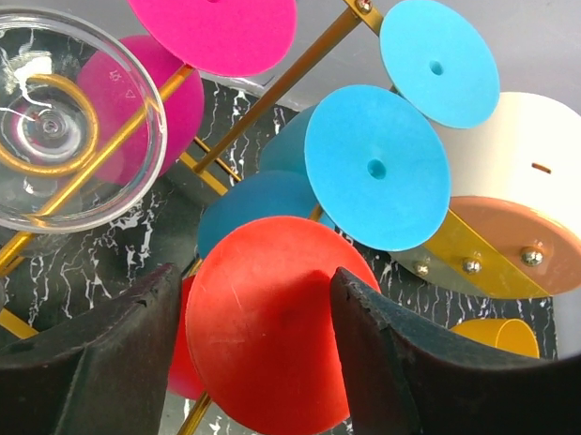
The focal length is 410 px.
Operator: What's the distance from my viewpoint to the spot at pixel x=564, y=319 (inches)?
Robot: 34.6 in
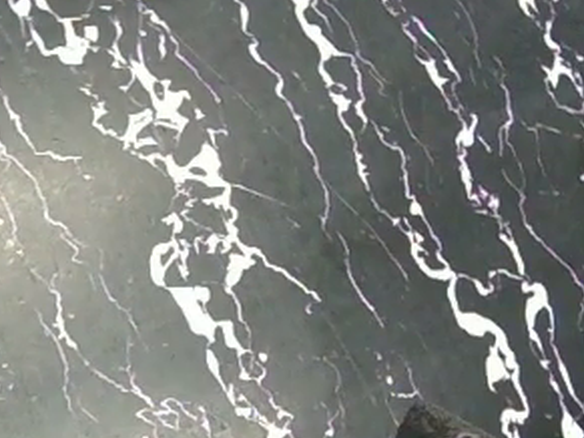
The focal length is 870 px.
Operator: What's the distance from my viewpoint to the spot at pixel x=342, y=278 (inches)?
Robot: 17.8 in
